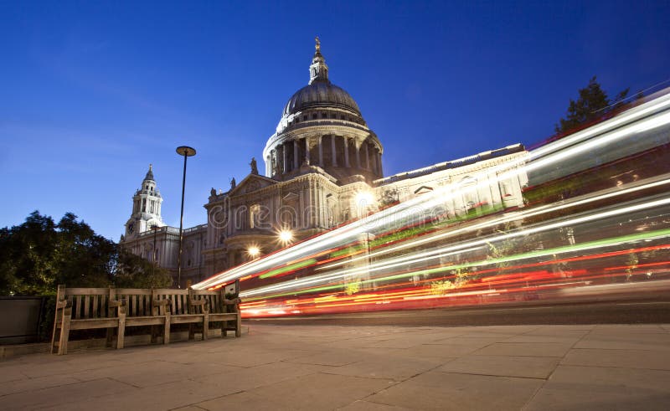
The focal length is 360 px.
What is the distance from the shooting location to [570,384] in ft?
8.14

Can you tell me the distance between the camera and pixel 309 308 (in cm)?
2147

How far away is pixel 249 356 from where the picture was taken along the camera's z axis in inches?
199

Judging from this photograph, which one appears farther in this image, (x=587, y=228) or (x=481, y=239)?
(x=481, y=239)

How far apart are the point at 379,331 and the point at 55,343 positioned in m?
6.76

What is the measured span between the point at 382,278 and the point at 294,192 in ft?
78.7

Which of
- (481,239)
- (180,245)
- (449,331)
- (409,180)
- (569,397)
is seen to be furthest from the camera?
(409,180)

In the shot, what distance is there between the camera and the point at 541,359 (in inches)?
141

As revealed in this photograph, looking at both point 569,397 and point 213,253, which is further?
point 213,253

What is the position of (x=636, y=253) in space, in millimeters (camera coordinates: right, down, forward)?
(12246, 1942, 14531)

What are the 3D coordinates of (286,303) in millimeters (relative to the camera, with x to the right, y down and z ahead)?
(-3294, 6702, 24438)

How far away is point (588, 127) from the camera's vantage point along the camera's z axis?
1493 cm

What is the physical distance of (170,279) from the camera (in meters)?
29.1

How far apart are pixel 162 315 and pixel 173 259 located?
6611 cm

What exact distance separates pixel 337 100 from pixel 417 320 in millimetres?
62374

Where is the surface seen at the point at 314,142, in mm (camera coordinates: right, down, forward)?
(-3491, -10686, 60781)

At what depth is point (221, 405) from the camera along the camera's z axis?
96.1 inches

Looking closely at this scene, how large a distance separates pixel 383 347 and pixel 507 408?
133 inches

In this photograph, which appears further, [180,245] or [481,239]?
[481,239]

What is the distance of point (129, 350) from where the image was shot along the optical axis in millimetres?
6570

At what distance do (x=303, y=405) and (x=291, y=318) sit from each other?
18.4m

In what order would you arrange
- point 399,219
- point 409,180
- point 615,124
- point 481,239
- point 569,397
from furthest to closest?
point 409,180 → point 399,219 → point 481,239 → point 615,124 → point 569,397

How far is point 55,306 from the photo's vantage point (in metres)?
7.21
